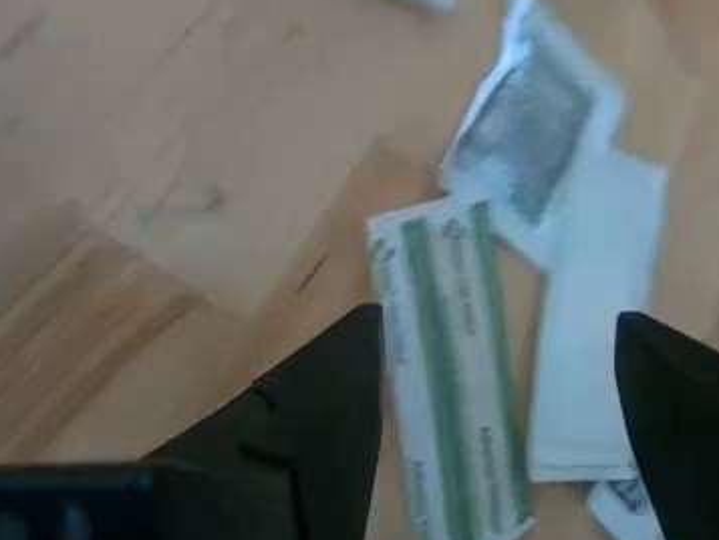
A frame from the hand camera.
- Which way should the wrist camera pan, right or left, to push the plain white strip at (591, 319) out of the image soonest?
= left
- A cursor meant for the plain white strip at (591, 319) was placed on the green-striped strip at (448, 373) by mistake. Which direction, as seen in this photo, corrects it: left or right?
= right
